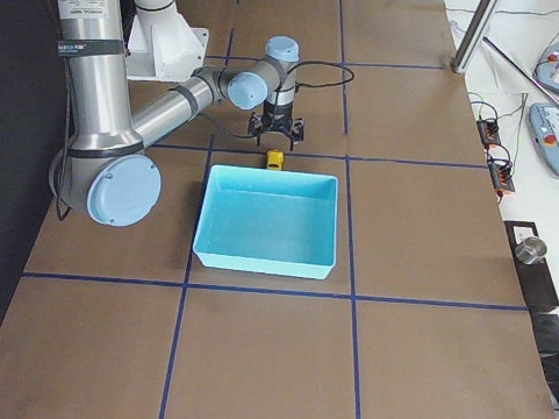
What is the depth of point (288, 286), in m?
1.02
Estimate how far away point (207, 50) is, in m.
1.50
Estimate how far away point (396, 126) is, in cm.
130.7
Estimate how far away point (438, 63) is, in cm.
146.3
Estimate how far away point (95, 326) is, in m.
0.97
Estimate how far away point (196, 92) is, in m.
0.94
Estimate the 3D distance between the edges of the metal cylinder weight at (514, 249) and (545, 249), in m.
0.08
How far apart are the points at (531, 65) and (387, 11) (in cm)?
57.0
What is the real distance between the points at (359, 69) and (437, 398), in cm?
98.6
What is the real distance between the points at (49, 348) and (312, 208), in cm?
69.2
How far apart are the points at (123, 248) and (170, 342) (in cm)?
26.8
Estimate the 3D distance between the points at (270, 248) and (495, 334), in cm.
54.2
